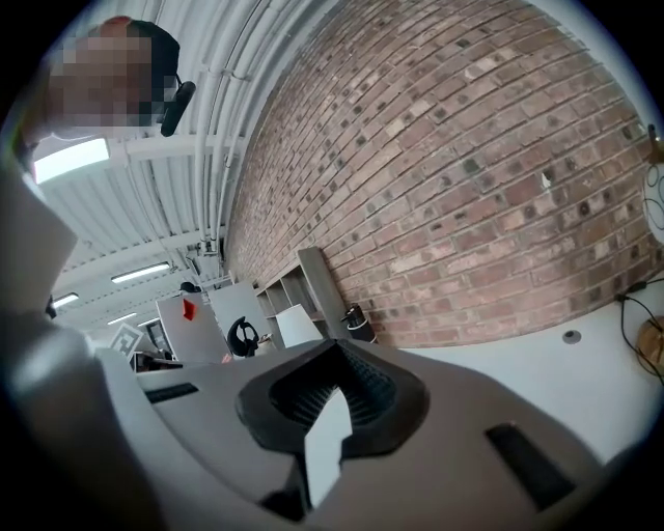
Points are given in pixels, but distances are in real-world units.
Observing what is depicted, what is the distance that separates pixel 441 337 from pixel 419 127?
0.703 m

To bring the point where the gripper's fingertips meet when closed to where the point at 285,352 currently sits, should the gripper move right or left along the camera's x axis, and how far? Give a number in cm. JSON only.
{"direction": "left", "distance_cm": 2.4}

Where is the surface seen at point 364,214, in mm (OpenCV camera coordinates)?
(109, -184, 575)

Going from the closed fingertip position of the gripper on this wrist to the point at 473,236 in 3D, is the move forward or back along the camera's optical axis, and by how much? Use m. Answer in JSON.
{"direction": "forward", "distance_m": 0.244}

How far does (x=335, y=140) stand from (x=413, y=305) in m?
0.728

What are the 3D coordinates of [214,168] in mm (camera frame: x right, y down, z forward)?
(-1189, -924, 1175)

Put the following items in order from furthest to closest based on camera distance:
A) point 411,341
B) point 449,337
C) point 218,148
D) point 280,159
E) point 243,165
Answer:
point 243,165 > point 218,148 > point 280,159 > point 411,341 > point 449,337

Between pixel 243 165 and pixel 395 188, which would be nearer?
pixel 395 188

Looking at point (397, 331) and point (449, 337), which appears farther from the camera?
point (397, 331)

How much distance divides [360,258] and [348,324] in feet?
0.908

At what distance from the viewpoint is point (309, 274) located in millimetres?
696

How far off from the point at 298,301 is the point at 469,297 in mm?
807

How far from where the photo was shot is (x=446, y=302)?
443mm

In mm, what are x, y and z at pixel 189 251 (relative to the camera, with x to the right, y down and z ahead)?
(-3224, -249, 2724)

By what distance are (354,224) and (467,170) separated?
425 millimetres

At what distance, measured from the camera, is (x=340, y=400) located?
44.1 centimetres

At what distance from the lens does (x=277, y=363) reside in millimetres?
71

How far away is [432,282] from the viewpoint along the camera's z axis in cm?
46.5

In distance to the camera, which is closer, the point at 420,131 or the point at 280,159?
the point at 420,131

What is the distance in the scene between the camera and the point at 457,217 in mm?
369

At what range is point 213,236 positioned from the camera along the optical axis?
219.5 centimetres

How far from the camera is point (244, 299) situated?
156.2 cm

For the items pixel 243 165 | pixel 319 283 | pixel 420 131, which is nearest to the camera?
pixel 420 131

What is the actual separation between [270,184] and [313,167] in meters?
0.485

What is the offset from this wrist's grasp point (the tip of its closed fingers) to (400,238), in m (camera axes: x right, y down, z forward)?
(0.226, -0.137, 0.397)

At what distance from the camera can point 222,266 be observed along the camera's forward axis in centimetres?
344.9

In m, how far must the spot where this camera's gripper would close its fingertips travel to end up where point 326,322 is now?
0.604
